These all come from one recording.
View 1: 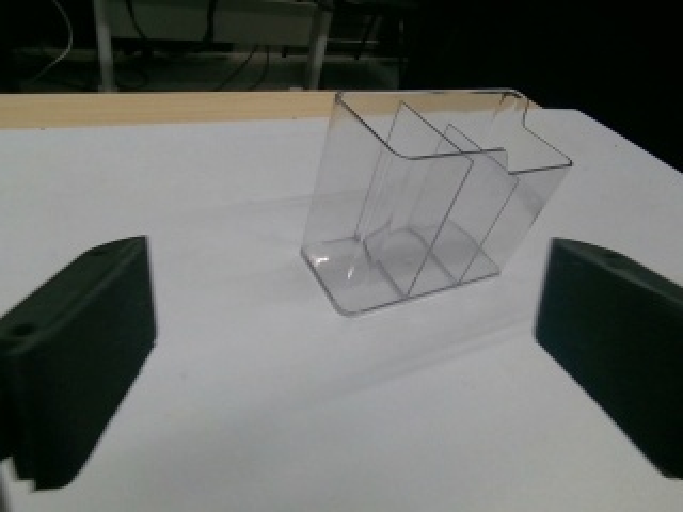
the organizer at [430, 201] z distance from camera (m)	0.213
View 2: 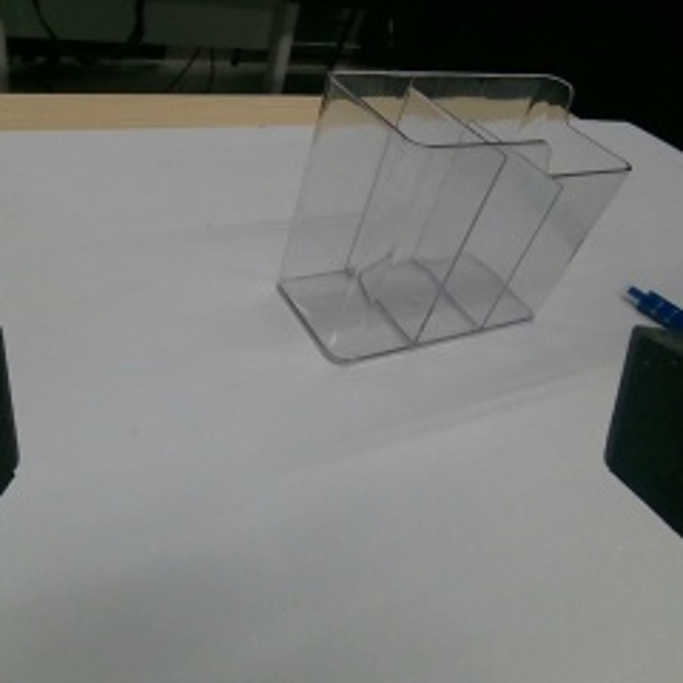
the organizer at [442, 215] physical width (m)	0.135
